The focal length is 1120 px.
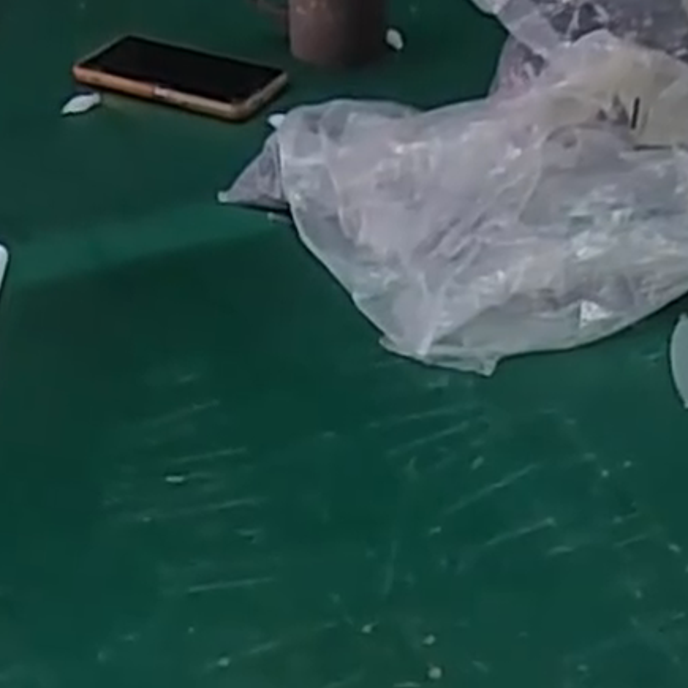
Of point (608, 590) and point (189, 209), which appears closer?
point (608, 590)

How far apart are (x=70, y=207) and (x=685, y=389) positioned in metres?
0.425

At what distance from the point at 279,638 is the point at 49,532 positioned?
130mm

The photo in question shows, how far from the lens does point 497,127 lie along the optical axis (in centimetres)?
72.0

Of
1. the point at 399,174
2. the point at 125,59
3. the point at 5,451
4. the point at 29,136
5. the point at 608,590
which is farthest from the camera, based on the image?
the point at 125,59

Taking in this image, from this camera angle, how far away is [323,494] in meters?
0.554

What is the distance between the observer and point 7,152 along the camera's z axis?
0.835 metres

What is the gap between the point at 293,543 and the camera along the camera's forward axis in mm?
526

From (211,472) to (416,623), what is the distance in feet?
0.455

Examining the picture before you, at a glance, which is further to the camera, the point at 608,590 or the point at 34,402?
the point at 34,402

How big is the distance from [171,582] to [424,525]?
12.3 centimetres

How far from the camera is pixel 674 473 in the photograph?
57.1 cm

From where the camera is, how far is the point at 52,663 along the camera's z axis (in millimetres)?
471

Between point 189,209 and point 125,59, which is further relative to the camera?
point 125,59

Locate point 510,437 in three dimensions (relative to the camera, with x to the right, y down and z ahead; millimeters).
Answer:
(87, 49, 591)

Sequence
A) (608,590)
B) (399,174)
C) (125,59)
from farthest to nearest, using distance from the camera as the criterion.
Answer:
(125,59)
(399,174)
(608,590)

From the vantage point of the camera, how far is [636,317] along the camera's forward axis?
0.659 metres

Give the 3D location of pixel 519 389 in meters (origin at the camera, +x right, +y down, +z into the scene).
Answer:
(0.097, 0.026, 0.625)

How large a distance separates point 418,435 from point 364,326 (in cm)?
9.4

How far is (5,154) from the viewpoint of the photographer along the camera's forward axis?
0.832 m

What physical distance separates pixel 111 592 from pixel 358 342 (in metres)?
0.221

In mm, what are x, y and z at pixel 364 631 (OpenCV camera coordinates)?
(9, 126, 485)

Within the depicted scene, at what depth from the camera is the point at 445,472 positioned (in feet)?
1.862
